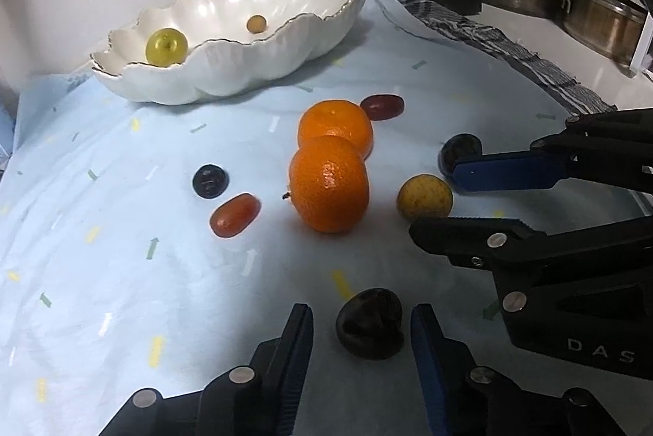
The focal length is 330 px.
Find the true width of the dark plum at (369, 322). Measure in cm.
2.6cm
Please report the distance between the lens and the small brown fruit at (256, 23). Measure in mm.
313mm
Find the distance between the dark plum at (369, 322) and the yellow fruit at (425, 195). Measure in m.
0.069m
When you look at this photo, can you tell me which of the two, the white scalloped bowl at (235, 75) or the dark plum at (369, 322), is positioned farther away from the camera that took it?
the white scalloped bowl
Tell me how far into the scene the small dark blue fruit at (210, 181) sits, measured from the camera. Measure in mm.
183mm
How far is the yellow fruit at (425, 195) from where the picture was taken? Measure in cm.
16.0cm
